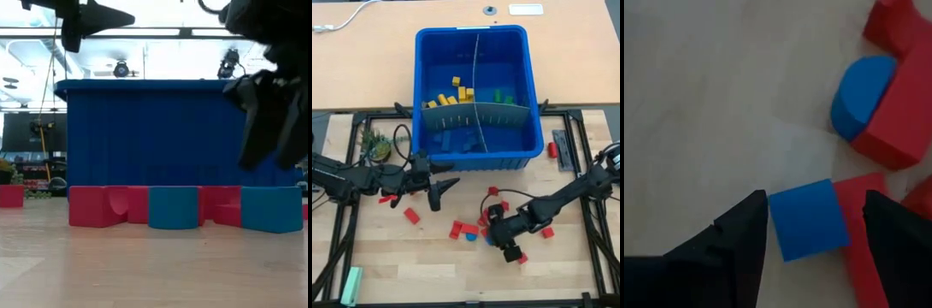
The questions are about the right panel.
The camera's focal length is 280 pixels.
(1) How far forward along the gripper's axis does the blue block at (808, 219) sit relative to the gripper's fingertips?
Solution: 0.010 m
